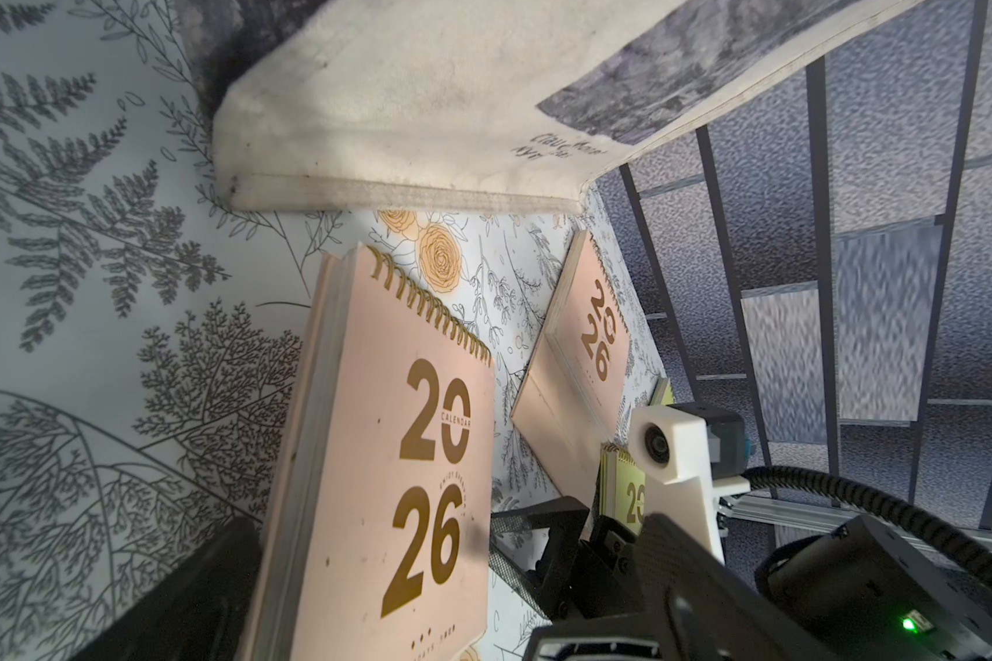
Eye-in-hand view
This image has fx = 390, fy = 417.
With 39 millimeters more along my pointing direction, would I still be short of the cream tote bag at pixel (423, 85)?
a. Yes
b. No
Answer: a
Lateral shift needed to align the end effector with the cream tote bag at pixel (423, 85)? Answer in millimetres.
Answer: 7 millimeters to the left.
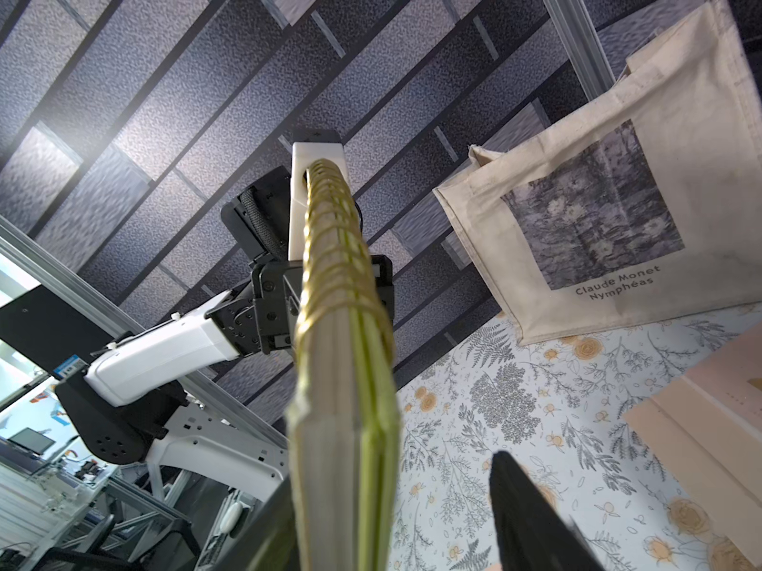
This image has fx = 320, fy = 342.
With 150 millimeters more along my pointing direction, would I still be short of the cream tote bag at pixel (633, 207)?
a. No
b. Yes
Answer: b
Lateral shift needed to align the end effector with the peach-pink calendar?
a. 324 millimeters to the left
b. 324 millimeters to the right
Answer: b
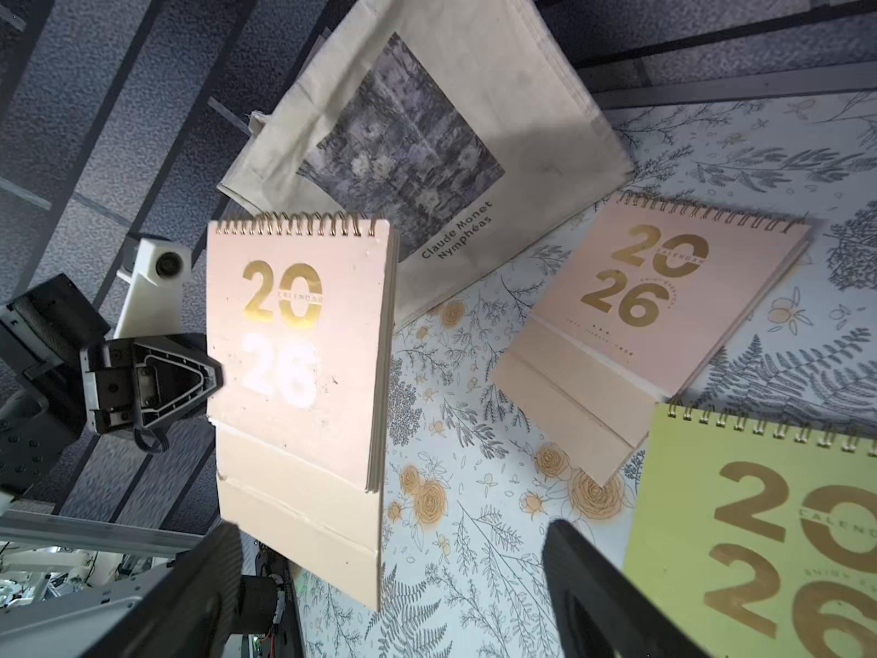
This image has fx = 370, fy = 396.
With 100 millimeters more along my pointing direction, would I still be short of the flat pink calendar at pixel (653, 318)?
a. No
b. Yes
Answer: b
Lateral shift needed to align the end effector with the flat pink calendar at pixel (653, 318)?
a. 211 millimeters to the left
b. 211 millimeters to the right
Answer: b
